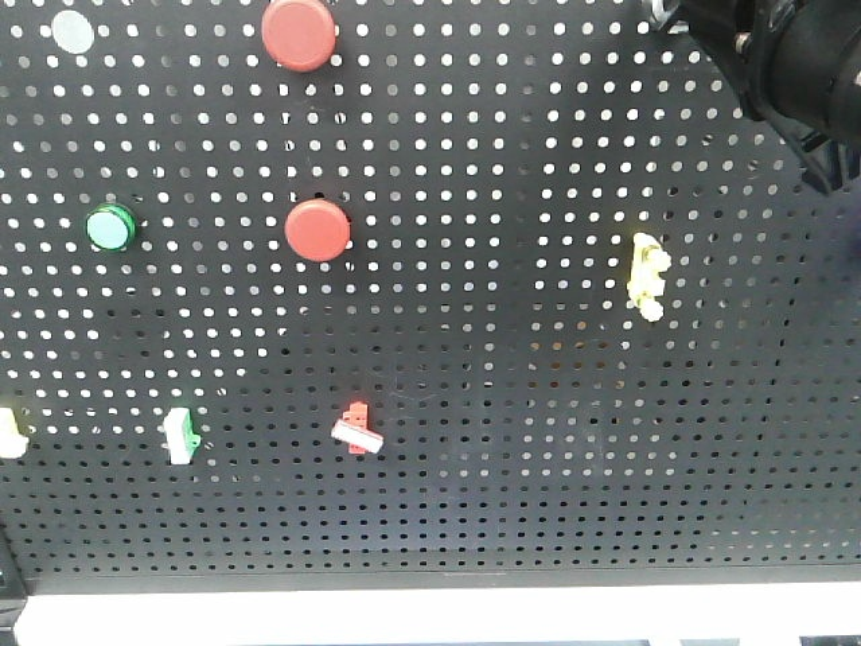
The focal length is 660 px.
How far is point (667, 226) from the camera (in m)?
0.429
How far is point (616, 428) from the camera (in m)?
0.494
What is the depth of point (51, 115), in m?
0.385
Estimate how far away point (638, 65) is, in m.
0.386
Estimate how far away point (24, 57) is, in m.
0.371
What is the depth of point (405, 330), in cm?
45.6
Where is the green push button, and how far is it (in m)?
(112, 228), 0.405 m
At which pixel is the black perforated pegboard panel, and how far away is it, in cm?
(296, 295), 43.9 cm
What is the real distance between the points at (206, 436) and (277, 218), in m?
0.179
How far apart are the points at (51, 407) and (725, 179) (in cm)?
48.7
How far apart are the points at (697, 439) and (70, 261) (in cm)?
45.8
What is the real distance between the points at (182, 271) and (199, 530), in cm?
22.7
